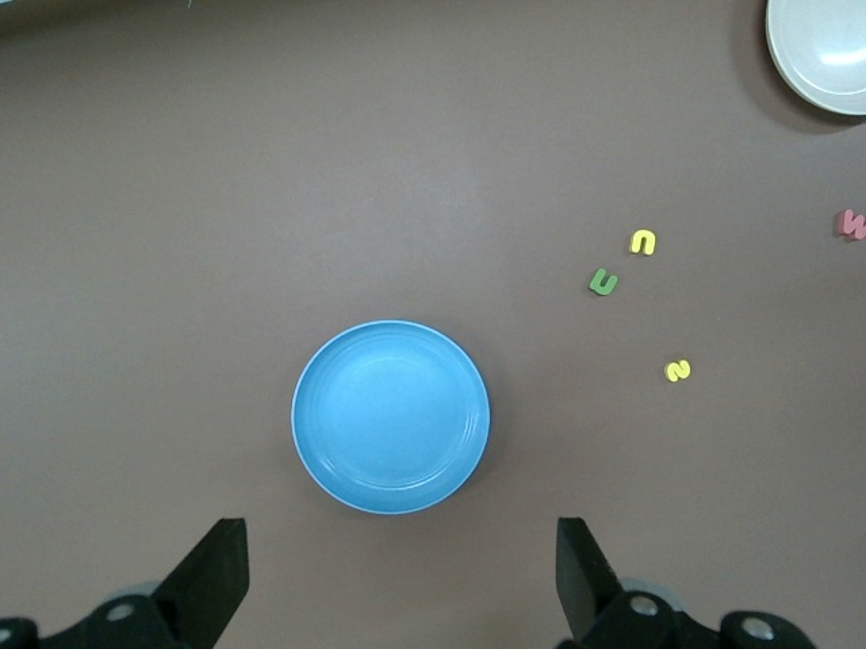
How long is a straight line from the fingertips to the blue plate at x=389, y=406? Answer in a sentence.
That's about 382 millimeters.
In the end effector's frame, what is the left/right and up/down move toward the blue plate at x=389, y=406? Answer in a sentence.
Go 40 millimeters left and 50 millimeters down.
